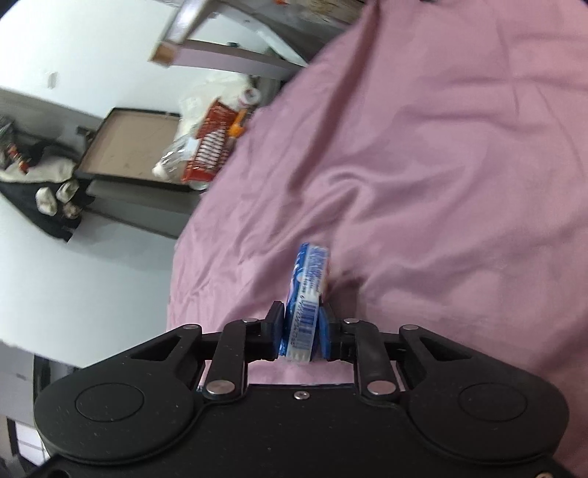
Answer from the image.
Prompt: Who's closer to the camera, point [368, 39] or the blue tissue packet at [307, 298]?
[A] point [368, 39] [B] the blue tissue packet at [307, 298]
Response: [B] the blue tissue packet at [307, 298]

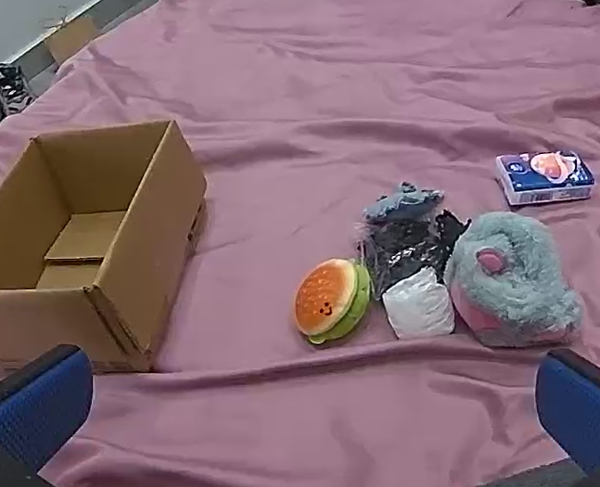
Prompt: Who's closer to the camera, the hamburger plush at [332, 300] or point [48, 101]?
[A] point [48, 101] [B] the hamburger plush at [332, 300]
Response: [B] the hamburger plush at [332, 300]

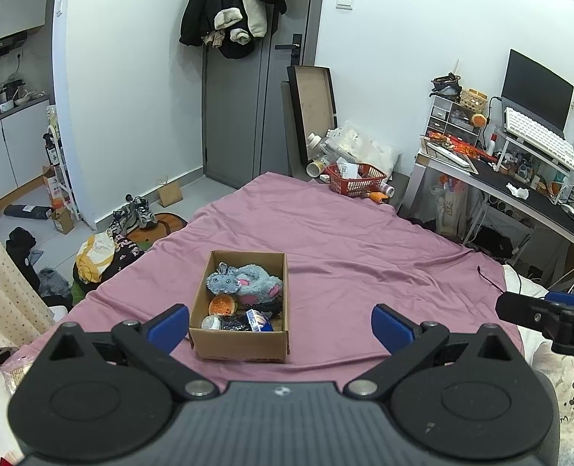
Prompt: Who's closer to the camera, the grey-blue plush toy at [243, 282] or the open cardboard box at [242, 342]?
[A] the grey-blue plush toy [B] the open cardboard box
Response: [B] the open cardboard box

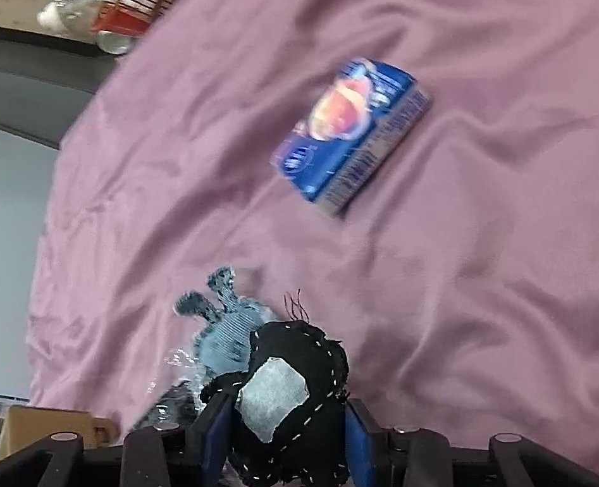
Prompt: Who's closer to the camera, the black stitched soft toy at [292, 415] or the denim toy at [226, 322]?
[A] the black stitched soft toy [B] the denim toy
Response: [A] the black stitched soft toy

